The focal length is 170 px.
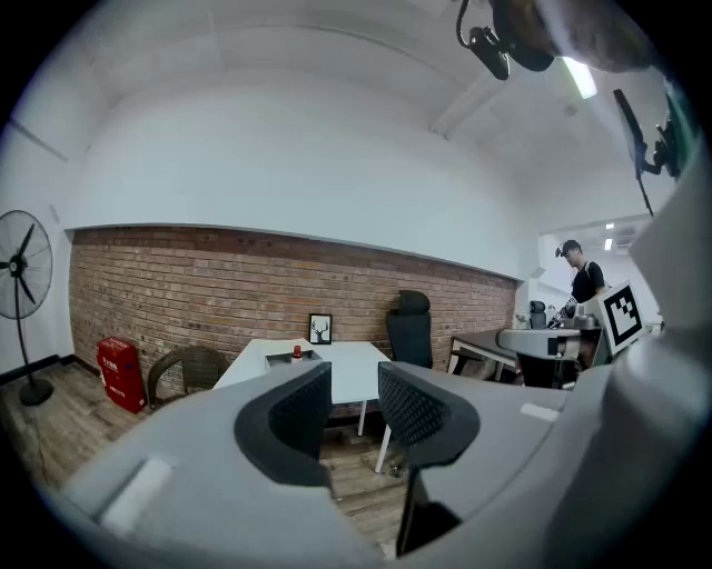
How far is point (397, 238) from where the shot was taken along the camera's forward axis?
1.135 metres

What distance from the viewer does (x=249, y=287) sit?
96.5cm

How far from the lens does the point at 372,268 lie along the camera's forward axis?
1224mm

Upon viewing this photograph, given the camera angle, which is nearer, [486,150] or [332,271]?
[332,271]

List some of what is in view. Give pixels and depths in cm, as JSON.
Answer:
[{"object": "table", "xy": [354, 365], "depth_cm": 81.1}, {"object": "bottle", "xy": [297, 353], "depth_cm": 67.7}]

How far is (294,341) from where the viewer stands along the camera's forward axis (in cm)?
101.1

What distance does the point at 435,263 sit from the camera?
141.5cm

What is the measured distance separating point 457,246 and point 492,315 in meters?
1.129

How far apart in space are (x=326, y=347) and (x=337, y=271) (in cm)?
50.9

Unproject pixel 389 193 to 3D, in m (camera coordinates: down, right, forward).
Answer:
(-0.646, 0.242, 1.126)

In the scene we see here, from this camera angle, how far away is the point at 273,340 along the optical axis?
98.8 centimetres

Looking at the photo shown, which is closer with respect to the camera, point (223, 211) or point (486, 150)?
point (223, 211)

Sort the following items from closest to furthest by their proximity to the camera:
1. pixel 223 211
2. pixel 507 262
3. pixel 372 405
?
1. pixel 223 211
2. pixel 372 405
3. pixel 507 262

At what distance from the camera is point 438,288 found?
1423mm

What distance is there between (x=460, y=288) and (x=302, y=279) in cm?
145.9

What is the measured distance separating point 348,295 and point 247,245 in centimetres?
75.9

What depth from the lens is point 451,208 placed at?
4.329 ft

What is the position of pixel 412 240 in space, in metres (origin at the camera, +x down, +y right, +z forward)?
(-0.307, 0.406, 1.174)
